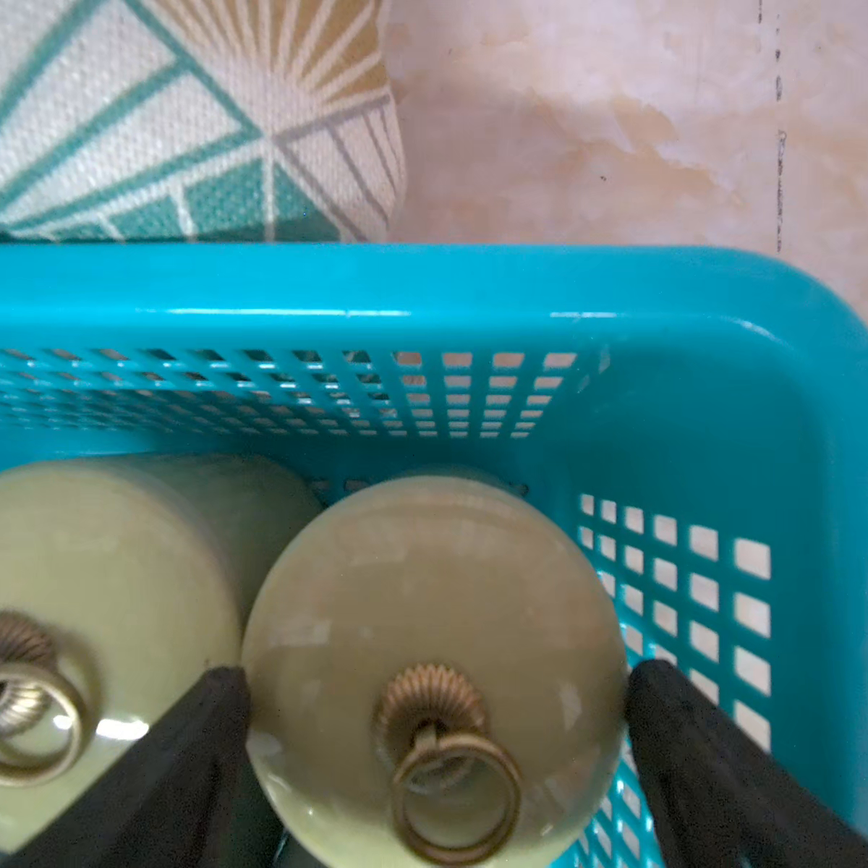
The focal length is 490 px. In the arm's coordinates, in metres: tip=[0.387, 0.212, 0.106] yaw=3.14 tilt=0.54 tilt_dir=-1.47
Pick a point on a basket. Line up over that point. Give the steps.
Basket: pixel (335, 293)
Where the gripper would land: (432, 705)
Gap right in the image ≈ -0.016 m
Gap up in the image ≈ 0.071 m
Image right, in the arm's axes = (cos(yaw), sin(yaw)) = (cos(3.14), sin(3.14)) = (-1.000, 0.002)
Image up, in the arm's axes = (-sin(yaw), cos(yaw)) = (-0.002, -1.000)
Move = gap right · image right + gap up · image up = -0.016 · (-1.000, 0.002) + 0.071 · (-0.002, -1.000) = (0.016, -0.071) m
Goal = tip + move = (0.387, 0.212) + (0.016, -0.071) = (0.403, 0.141) m
Length of the move = √(0.016² + (-0.071)²) = 0.073 m
Already lined up (within 0.02 m)? 0.073 ≥ 0.02, so no
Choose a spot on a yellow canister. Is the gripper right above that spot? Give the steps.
Yellow canister: pixel (431, 586)
Where the gripper would land: (432, 705)
Gap right in the image ≈ 0.000 m
Gap up in the image ≈ 0.022 m
Image right, in the arm's axes = (cos(yaw), sin(yaw)) = (cos(3.14), sin(3.14)) = (-1.000, 0.002)
Image up, in the arm's axes = (-sin(yaw), cos(yaw)) = (-0.002, -1.000)
Move = gap right · image right + gap up · image up = 0.000 · (-1.000, 0.002) + 0.022 · (-0.002, -1.000) = (0.000, -0.022) m
Goal = tip + move = (0.387, 0.212) + (0.000, -0.022) = (0.387, 0.190) m
Length of the move = √(0.000² + (-0.022)²) = 0.022 m
Lined up (within 0.02 m)? 0.022 ≥ 0.02, so no
